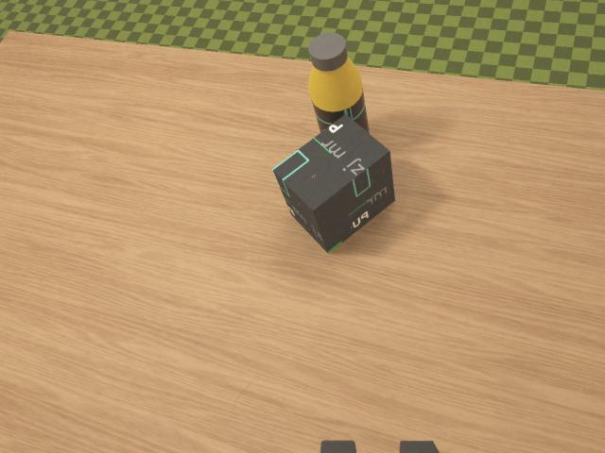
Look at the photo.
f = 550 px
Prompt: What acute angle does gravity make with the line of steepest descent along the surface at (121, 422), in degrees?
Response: 90 degrees

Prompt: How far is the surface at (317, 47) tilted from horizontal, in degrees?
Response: 0 degrees

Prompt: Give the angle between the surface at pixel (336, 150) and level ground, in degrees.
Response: 0 degrees

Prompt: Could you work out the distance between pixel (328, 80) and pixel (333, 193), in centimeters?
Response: 9.6cm

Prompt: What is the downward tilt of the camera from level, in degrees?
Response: 58 degrees

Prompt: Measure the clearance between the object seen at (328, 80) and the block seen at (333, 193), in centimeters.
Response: 0.4cm

